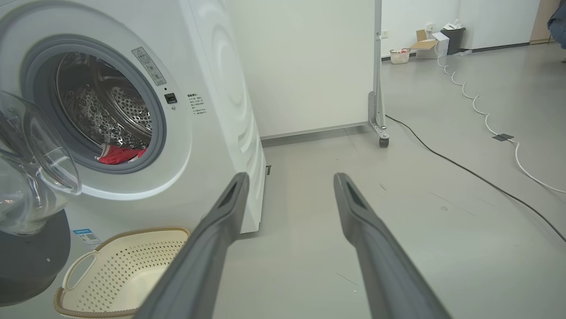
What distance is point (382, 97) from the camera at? Roughly 1071 mm.
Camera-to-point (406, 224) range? Roughly 650 mm.
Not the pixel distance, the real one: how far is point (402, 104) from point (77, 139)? Roughly 1644 mm.
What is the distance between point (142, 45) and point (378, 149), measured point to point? Roughly 962 mm.
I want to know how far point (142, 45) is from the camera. Roughly 411 mm.
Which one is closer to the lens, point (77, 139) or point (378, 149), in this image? Point (77, 139).
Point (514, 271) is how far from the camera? Roughly 481 mm.
